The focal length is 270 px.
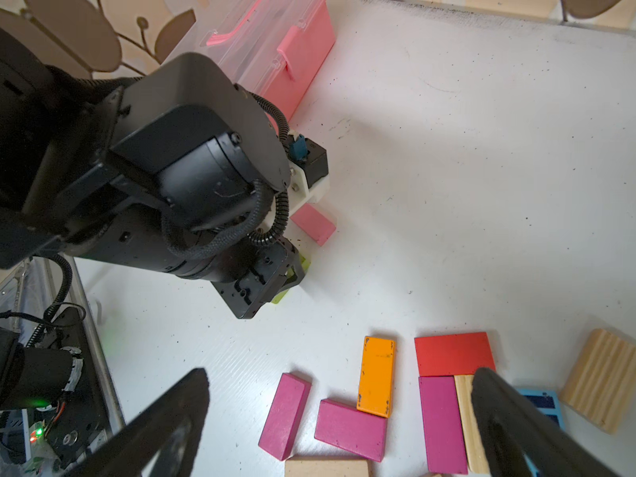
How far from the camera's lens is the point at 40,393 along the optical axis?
1.128ft

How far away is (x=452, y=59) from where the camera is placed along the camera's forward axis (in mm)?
369

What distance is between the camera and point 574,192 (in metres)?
0.246

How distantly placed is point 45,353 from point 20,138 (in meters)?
0.357

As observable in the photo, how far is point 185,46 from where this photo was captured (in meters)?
0.400

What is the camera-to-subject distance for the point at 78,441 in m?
0.332

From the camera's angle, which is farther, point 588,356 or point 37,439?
point 37,439

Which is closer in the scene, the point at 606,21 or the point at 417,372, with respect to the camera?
the point at 417,372

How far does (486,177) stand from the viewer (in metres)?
0.284

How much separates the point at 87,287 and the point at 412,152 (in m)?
0.531

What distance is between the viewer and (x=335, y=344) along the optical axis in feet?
0.900

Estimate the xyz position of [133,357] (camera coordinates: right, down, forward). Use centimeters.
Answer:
(-23.6, 14.3, 36.1)

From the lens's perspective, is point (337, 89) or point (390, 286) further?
point (337, 89)

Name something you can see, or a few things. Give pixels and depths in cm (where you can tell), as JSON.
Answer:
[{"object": "red block", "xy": [452, 353], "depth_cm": 22.2}, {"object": "ridged wood block", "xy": [604, 379], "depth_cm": 18.2}, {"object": "blue striped block", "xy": [539, 402]}]

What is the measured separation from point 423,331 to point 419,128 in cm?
23.9

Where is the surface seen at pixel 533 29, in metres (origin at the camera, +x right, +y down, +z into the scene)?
(0.295, -0.267, 0.343)

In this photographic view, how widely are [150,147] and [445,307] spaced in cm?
25.4

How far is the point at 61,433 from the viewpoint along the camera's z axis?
1.129ft
